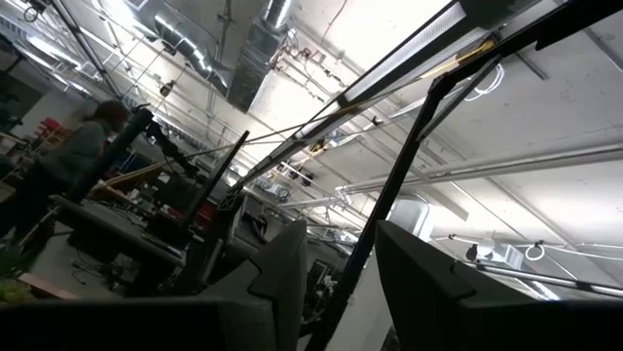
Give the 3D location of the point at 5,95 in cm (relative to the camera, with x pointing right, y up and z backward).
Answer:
(-453.9, 122.6, -459.3)

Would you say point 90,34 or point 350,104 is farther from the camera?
point 90,34

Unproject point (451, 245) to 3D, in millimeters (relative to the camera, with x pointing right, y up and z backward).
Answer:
(2119, -1029, -4857)

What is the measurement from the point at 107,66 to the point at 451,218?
5.83 meters

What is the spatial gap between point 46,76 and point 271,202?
405.0 centimetres

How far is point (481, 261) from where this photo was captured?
13.987 feet

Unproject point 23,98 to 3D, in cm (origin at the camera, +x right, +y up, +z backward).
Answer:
(-436.6, 119.5, -468.9)

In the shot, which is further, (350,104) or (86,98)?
(86,98)

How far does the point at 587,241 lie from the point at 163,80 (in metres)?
6.03

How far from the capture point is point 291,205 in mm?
5695

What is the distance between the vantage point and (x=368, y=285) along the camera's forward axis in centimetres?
427.9

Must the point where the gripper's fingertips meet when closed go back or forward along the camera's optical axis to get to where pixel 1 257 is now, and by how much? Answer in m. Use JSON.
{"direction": "forward", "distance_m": 0.428}

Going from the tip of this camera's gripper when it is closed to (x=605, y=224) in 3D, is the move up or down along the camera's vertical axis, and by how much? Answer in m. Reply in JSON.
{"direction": "down", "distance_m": 0.428}

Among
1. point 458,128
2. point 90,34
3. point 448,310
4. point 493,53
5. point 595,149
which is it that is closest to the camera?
point 448,310

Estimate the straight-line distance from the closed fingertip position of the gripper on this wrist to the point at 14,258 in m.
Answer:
0.72

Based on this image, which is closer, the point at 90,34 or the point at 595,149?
the point at 595,149

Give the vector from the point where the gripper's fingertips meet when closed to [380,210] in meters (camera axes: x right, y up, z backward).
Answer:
(0.180, -0.072, -0.802)

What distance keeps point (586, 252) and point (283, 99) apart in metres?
3.85

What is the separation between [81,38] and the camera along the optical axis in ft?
14.79

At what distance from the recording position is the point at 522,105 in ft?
8.00

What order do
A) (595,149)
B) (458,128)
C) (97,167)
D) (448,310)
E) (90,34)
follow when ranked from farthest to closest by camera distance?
(90,34) → (458,128) → (595,149) → (97,167) → (448,310)

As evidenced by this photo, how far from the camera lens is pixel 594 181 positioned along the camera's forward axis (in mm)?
2666

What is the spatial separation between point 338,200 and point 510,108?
323.4cm

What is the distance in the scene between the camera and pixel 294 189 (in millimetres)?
5760

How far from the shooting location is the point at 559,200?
3.07m

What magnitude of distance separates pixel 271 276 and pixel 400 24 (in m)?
2.48

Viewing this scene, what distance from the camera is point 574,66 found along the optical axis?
6.560 feet
